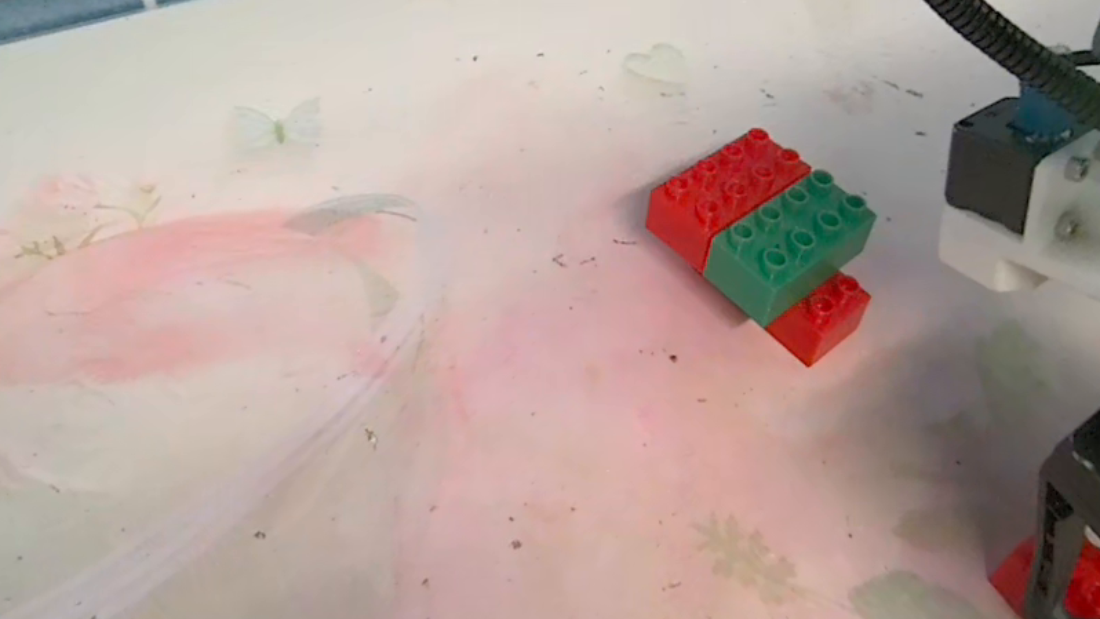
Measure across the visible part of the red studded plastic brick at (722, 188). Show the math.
Physical span ≈ 6.0 cm
Opposite edges: (665, 243), (772, 142)
Apparent span = sqrt((772 - 665)^2 + (243 - 142)^2) = 147 px
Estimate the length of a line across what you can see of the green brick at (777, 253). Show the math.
Physical span ≈ 6.2 cm
Opposite edges: (727, 294), (850, 194)
Apparent span = sqrt((850 - 727)^2 + (294 - 194)^2) = 159 px
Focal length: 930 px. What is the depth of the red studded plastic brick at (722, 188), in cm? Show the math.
Distance = focal length * physical span / apparent span = 930 * 6.0 / 147 = 38.0 cm
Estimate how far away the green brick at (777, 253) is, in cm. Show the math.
Distance = focal length * physical span / apparent span = 930 * 6.2 / 159 = 36.3 cm
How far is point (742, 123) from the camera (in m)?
0.450
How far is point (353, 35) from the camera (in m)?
0.471
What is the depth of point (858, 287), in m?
0.350
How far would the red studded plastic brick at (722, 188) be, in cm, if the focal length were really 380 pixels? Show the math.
Distance = focal length * physical span / apparent span = 380 * 6.0 / 147 = 15.5 cm
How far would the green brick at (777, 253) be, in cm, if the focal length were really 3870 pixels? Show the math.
Distance = focal length * physical span / apparent span = 3870 * 6.2 / 159 = 150.9 cm
